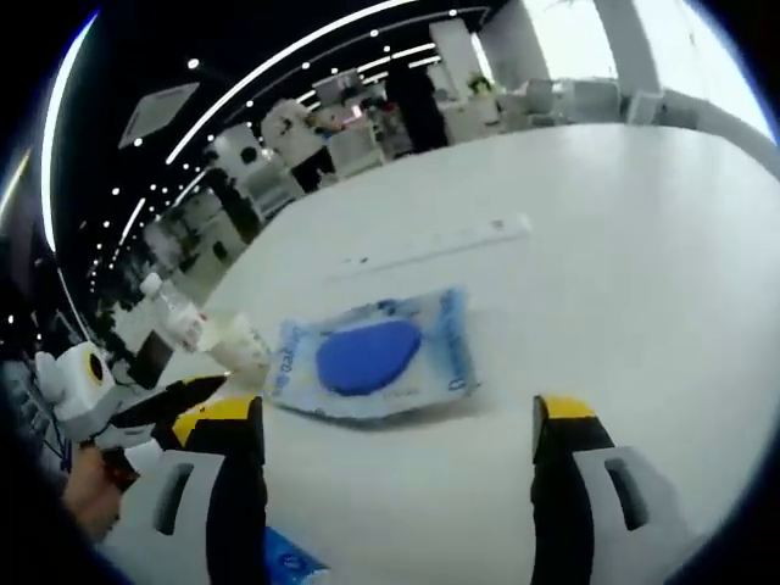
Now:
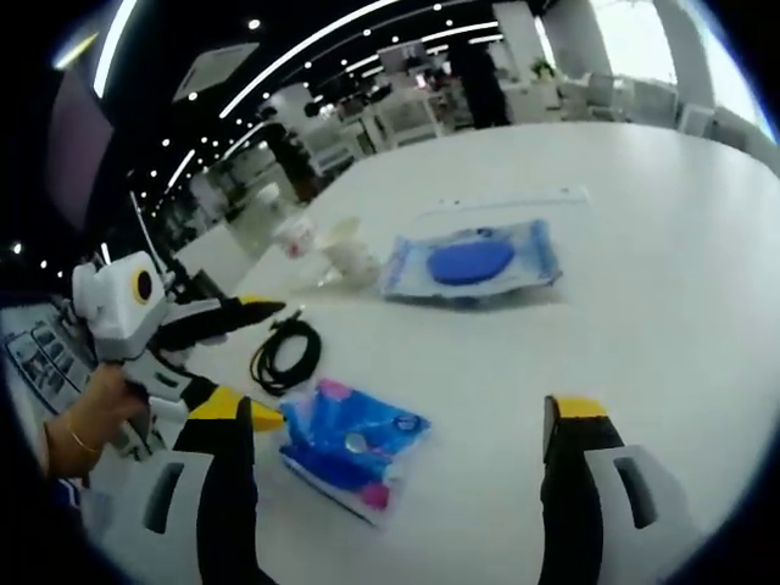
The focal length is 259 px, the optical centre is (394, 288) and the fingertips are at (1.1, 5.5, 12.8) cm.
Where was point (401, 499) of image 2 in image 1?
out of view
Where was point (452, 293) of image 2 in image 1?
[339, 409]
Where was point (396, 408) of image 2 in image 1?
[285, 544]
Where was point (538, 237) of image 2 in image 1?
[450, 315]
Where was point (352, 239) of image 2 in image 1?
[230, 336]
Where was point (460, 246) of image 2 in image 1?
[356, 332]
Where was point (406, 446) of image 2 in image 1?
[305, 575]
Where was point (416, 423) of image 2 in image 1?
[301, 564]
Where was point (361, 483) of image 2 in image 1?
out of view
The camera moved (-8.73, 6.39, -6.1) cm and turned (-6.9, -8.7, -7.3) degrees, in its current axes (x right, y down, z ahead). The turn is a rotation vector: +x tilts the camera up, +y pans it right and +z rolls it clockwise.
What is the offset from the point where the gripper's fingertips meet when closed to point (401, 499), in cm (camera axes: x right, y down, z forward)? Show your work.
Same point in image 1: out of view, so can't triangulate
Estimated depth ~ 15.0 cm
Right of the camera ~ 0.5 cm
Down from the camera ~ 16.3 cm
From the fingertips = (right, down, depth) - fingertips = (0.5, 16.3, 15.0) - (1.1, 5.5, 12.8) = (-0.6, 10.8, 2.2) cm
Between the fingers? no
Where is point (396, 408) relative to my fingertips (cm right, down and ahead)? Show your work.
Same point in image 1: (285, 544)
Lens distortion: too large to triangulate
Estimated depth ~ 20.0 cm
Right of the camera ~ 0.2 cm
Down from the camera ~ 10.1 cm
From the fingertips = (right, down, depth) - fingertips = (0.2, 10.1, 20.0) - (1.1, 5.5, 12.8) = (-0.9, 4.6, 7.2) cm
Between the fingers? no
